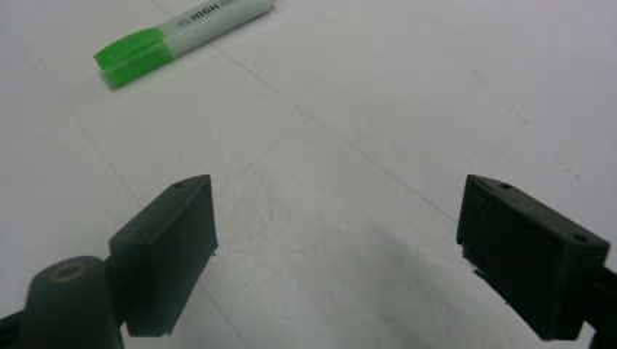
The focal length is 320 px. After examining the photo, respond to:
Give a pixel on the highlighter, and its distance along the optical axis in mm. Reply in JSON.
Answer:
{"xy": [182, 39], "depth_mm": 192}

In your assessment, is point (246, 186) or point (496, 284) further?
point (246, 186)

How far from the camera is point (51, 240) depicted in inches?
5.60

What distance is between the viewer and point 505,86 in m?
0.172

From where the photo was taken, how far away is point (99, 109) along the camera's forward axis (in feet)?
0.596

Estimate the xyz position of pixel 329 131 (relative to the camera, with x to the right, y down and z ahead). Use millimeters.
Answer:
(12, -23, 163)

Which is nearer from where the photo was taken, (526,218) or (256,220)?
(526,218)

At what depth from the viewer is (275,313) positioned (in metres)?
0.121

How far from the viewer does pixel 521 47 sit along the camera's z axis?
0.615 feet

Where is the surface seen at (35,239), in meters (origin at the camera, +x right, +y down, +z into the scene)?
(-0.124, 0.029, 0.143)

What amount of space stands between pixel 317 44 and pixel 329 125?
66 millimetres

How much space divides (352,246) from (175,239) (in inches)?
3.12

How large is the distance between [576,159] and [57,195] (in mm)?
250

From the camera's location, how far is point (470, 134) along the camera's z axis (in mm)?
157

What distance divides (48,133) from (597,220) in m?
0.274

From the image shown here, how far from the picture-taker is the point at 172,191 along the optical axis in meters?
0.084

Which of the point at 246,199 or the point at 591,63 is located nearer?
the point at 246,199

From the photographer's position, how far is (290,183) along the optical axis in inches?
5.85
